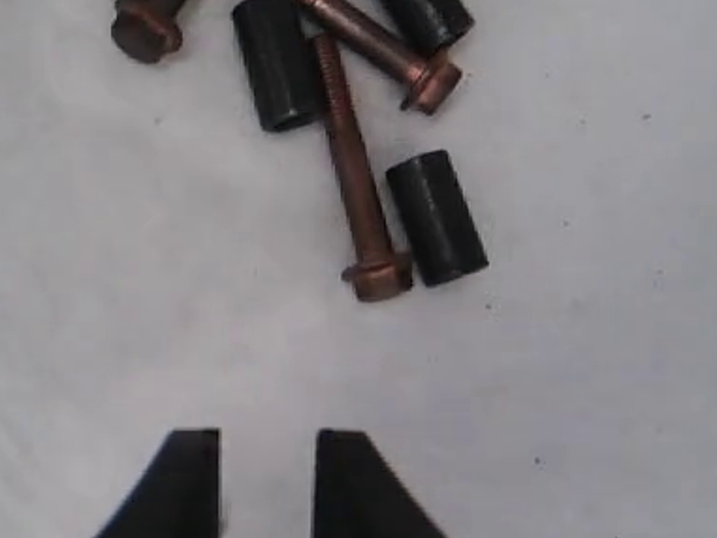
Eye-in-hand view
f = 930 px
Prompt: The loose sleeves @ (433, 217): how wide?
Response: About 18 mm.

Prompt: What is the longest dimension of the loose sleeves @ (433, 217)?
Response: About 35 mm.

Prompt: Depth of the loose sleeves @ (433, 217) from the viewer?
Response: About 246 mm.

